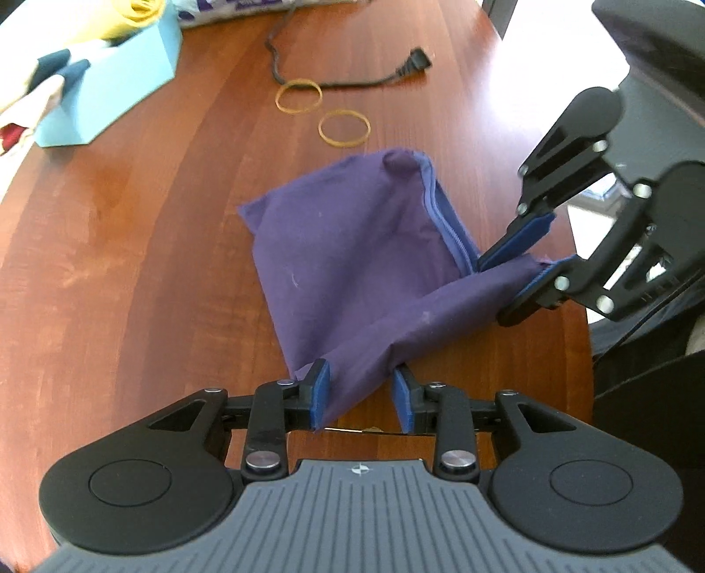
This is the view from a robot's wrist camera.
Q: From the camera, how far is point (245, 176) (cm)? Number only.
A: 24.4
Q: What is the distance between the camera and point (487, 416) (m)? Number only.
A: 0.087
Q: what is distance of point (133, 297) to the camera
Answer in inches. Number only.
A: 8.0
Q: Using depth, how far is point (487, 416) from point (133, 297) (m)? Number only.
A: 0.237
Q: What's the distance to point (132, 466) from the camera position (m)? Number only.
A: 0.049
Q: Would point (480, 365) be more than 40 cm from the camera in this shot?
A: no
